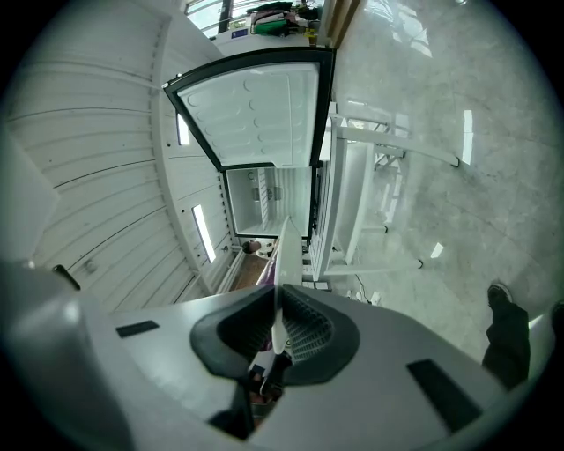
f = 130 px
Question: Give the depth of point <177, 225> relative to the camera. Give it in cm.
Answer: 191.3 cm

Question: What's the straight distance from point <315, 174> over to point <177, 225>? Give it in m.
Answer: 2.339 m

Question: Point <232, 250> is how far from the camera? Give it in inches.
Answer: 162.3 in

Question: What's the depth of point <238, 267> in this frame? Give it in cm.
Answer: 372.7 cm

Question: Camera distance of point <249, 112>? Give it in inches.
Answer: 12.7 in

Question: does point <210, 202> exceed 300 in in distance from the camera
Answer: No

